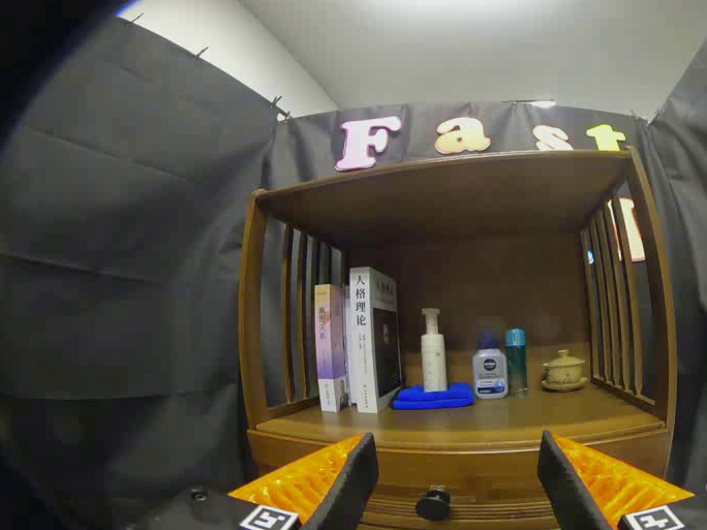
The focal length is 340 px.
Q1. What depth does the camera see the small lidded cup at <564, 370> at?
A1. 485 mm

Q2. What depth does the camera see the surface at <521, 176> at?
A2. 425 mm

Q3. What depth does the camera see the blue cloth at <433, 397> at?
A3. 507 mm

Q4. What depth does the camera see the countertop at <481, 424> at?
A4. 379 mm

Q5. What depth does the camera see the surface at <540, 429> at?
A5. 318 mm

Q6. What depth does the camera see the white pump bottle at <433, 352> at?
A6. 583 mm

